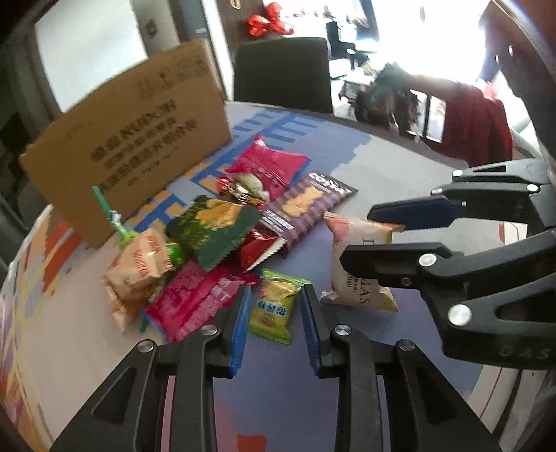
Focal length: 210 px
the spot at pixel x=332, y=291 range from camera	117 mm
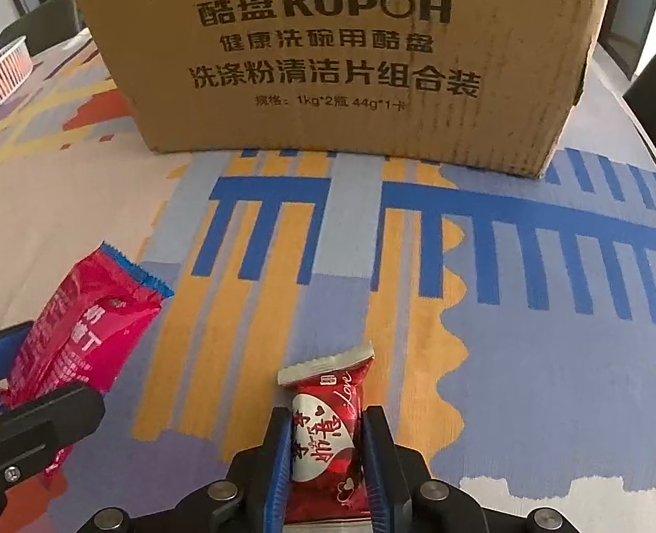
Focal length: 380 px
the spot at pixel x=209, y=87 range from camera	170 mm
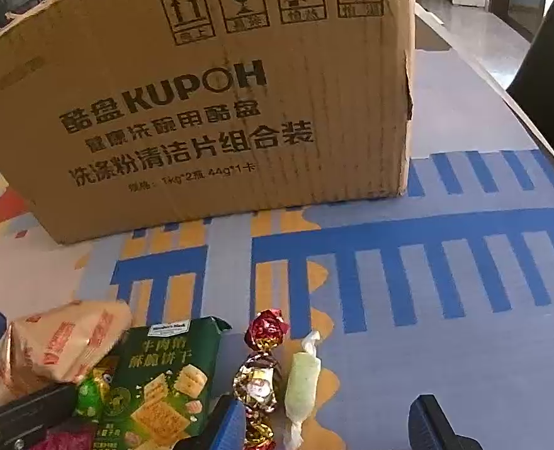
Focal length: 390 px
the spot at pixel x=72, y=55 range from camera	143 mm
